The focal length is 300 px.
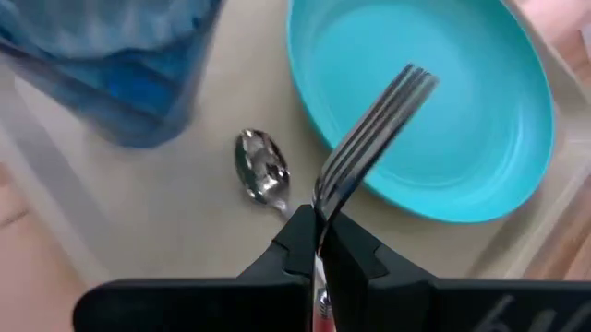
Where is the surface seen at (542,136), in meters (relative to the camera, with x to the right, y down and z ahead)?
(0.220, -0.028, 0.265)

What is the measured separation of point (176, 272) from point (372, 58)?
0.723 feet

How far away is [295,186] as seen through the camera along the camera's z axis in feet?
0.710

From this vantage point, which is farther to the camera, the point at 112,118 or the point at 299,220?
the point at 112,118

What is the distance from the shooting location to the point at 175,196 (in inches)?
7.45

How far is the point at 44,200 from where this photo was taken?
168 millimetres

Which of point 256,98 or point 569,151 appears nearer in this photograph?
point 256,98

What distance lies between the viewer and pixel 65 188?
0.172 metres

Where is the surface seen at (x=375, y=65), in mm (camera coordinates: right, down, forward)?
(66, -88, 252)

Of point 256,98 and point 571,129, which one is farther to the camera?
point 571,129

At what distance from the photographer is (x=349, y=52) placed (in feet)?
0.813

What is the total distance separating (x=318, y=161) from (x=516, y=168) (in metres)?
0.179

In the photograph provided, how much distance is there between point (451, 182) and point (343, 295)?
0.211 m

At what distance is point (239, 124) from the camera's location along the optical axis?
0.707 ft

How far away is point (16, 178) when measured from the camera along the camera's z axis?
0.547 feet

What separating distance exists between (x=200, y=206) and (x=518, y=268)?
0.895ft

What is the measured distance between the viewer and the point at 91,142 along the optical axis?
0.182 metres

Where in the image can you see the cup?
(112, 64)
